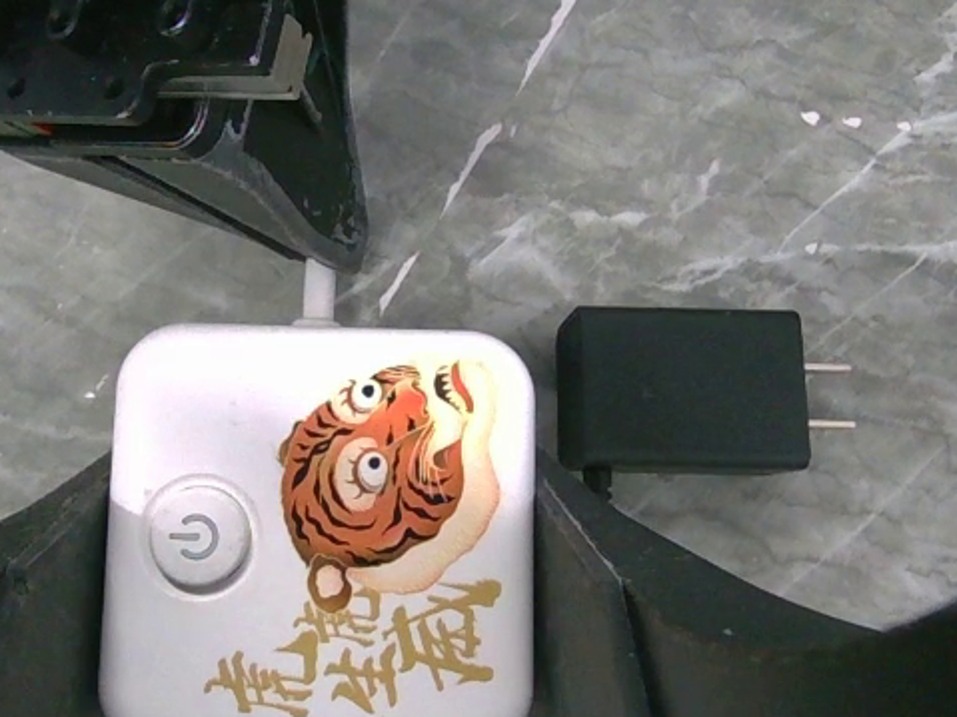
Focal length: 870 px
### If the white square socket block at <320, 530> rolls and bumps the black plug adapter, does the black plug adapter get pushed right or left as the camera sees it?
right

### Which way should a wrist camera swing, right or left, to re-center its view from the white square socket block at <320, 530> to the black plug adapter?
right

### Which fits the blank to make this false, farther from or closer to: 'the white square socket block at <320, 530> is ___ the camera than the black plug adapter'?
farther from

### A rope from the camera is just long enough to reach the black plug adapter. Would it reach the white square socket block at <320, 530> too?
yes

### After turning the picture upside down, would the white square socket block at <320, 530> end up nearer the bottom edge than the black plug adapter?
no

